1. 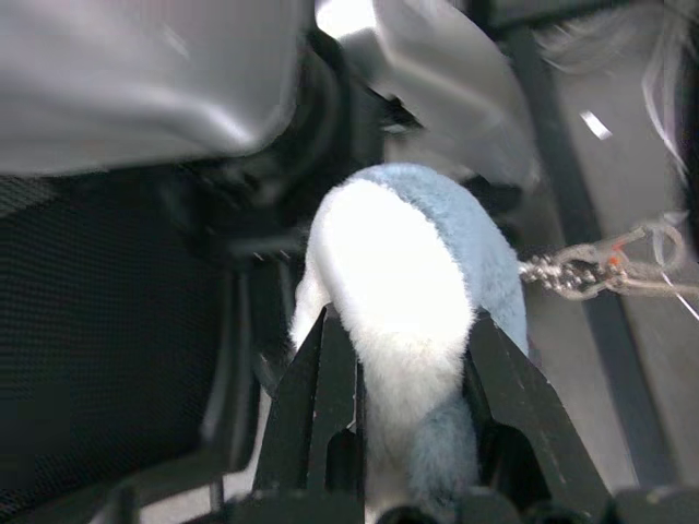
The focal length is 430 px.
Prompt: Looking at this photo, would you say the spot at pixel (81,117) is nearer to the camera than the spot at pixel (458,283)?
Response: No

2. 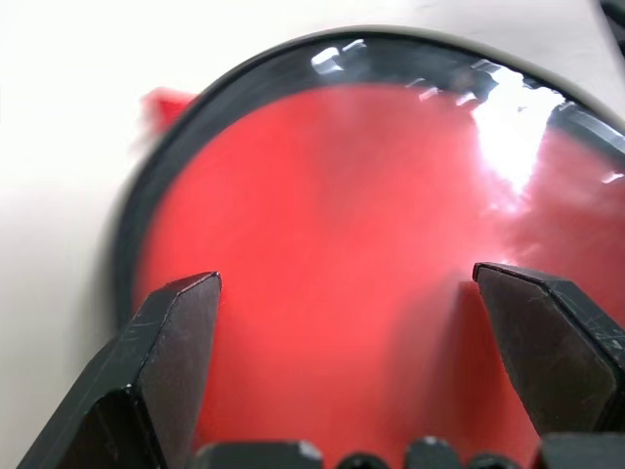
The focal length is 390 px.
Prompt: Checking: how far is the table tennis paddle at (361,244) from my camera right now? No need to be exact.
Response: Approximately 11 centimetres

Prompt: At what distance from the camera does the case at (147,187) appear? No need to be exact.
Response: Approximately 11 centimetres

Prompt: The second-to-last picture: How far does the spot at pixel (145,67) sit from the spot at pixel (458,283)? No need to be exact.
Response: Approximately 10 centimetres

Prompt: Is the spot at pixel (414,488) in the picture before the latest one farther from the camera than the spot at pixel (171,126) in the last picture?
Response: No

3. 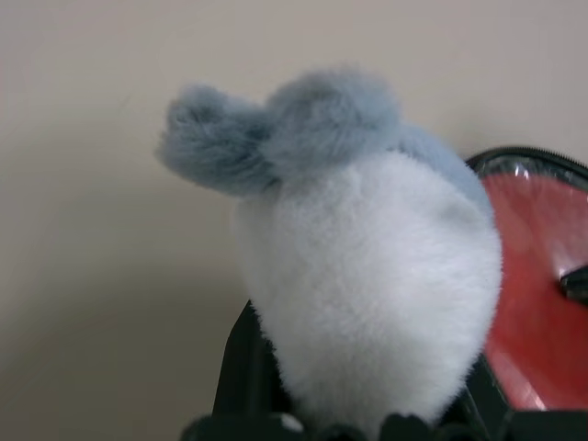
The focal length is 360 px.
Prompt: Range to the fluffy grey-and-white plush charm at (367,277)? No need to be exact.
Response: Approximately 6 centimetres

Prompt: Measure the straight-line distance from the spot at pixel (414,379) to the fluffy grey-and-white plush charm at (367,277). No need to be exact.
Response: Approximately 2 centimetres

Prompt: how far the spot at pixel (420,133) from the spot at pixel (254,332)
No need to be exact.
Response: Approximately 5 centimetres

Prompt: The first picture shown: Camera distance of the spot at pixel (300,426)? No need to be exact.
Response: Approximately 7 centimetres

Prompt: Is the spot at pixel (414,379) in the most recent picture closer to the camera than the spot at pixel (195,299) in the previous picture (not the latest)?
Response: Yes

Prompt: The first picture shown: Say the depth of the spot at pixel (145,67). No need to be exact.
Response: Approximately 12 centimetres

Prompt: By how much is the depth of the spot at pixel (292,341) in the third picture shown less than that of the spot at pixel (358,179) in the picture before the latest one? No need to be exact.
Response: 6 centimetres

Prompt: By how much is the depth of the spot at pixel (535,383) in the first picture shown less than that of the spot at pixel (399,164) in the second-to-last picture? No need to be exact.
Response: 6 centimetres

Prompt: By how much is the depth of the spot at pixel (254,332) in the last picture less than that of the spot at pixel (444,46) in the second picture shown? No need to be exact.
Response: 8 centimetres

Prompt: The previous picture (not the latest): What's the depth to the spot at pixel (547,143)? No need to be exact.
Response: Approximately 13 centimetres

